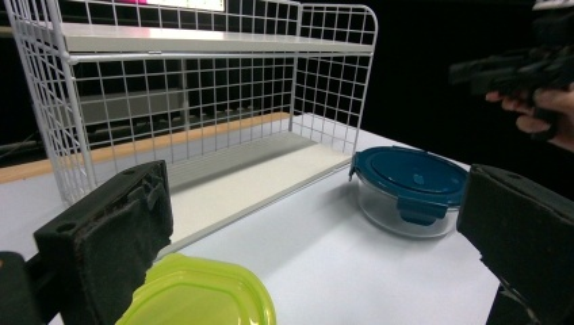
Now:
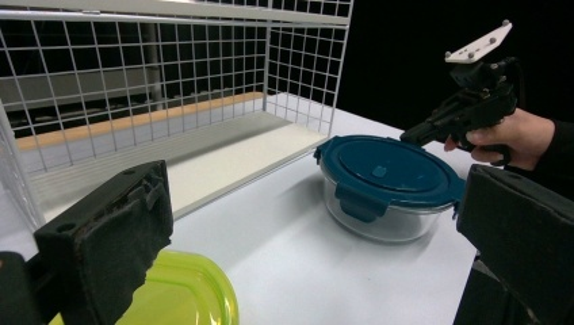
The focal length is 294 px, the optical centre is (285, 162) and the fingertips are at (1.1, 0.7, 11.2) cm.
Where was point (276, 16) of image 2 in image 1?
[304, 48]
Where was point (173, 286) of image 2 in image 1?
[215, 292]
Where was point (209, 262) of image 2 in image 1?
[247, 271]
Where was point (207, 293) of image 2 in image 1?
[247, 299]
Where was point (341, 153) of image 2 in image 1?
[375, 164]
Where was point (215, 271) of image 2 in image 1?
[254, 280]
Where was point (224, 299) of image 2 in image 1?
[262, 306]
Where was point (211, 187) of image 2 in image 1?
[244, 203]
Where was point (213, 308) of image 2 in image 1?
[252, 313]
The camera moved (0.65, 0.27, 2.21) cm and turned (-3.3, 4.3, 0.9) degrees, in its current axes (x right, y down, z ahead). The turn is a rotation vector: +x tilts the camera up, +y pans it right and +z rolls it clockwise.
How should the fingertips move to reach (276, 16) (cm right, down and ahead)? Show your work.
In image 1: (304, 48)
Lens distortion: small
Corrected for the turn = (304, 48) rotated by (3.3, -4.3, -0.9) degrees = (280, 28)
Disparity in y = 28 - 16 = 12 px
Pixels from centre = 28 - 162 = -134 px
Depth = (focal length * move down - pixels from centre * move ahead) / disparity = (294 * 0.27 - (-134) * 2.21) / 12 = (79.38 - (-296.14)) / 12 = 375.52 / 12 = 31.3 cm
Right of the camera = (x - centre x) * depth / focal length = (276 - 285) * 31.3 / 294 = -1.0 cm
Down from the camera = (y - centre y) * depth / focal length = (16 - 162) * 31.3 / 294 = -15.5 cm
Offset = (right, down, depth) - fingertips = (-1.0, -15.5, 31.3) - (1.1, 0.7, 11.2) = (-2.1, -16.2, 20.1) cm
Is that point where the fingertips would close? no
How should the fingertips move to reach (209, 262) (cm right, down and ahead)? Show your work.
In image 1: (247, 271)
Lens distortion: small
Corrected for the turn = (247, 271) rotated by (3.3, -4.3, -0.9) degrees = (227, 254)
Disparity in x = 227 - 209 = 18 px
Pixels from centre = 227 - 285 = -58 px
Depth = (focal length * move right - pixels from centre * move ahead) / disparity = (294 * 0.65 - (-58) * 2.21) / 18 = (191.1 - (-128.18)) / 18 = 319.28 / 18 = 17.7 cm
Right of the camera = (x - centre x) * depth / focal length = (209 - 285) * 17.7 / 294 = -4.6 cm
Down from the camera = (y - centre y) * depth / focal length = (262 - 162) * 17.7 / 294 = 6.0 cm
Offset = (right, down, depth) - fingertips = (-4.6, 6.0, 17.7) - (1.1, 0.7, 11.2) = (-5.7, 5.3, 6.5) cm
Is that point where the fingertips would close? no
